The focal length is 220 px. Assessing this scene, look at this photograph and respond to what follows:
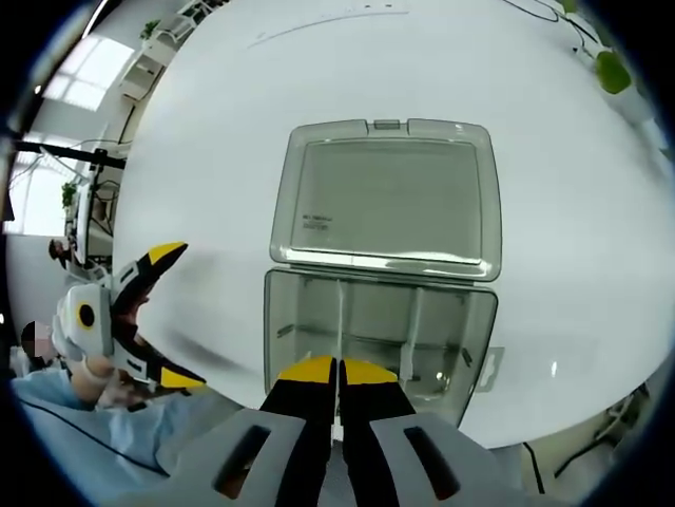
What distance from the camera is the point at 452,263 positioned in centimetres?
13.5

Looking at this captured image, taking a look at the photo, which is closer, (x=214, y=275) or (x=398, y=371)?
(x=398, y=371)

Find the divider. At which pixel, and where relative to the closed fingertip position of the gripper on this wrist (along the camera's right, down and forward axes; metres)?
[338, 318], offset (-0.004, -0.009, 0.066)

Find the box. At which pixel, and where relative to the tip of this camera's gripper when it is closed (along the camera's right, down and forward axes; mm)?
(464, 318), offset (100, -13, 33)

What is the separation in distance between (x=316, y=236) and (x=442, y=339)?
0.436 ft

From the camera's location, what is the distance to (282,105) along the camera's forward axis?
8.33 inches

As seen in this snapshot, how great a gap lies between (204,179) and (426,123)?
270mm

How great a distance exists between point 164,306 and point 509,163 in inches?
19.46

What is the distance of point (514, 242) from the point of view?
5.72 inches

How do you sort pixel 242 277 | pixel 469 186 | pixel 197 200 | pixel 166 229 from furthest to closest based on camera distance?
1. pixel 166 229
2. pixel 197 200
3. pixel 242 277
4. pixel 469 186

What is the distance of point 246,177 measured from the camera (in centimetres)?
22.4

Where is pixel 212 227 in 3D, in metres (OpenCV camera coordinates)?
(-0.153, -0.038, 0.239)

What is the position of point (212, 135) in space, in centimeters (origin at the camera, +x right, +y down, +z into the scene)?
(-18.0, -17.6, 24.7)

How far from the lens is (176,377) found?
0.148 metres

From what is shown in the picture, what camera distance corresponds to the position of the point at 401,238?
149 mm

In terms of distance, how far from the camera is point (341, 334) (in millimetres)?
190

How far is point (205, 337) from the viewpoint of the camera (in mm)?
248

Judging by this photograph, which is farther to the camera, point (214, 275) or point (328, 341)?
point (214, 275)

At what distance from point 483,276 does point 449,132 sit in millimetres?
108
